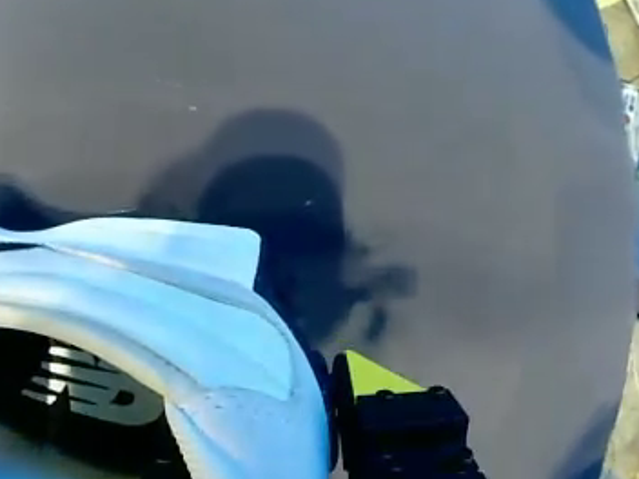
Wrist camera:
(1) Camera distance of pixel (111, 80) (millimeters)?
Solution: 172 millimeters
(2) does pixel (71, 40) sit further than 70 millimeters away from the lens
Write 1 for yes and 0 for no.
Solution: 1
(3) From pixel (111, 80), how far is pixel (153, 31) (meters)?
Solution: 0.035 meters
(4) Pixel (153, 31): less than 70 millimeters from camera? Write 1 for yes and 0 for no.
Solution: 0
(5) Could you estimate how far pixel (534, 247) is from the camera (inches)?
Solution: 8.2 inches
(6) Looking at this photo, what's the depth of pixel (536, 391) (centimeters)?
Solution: 21.5 centimeters
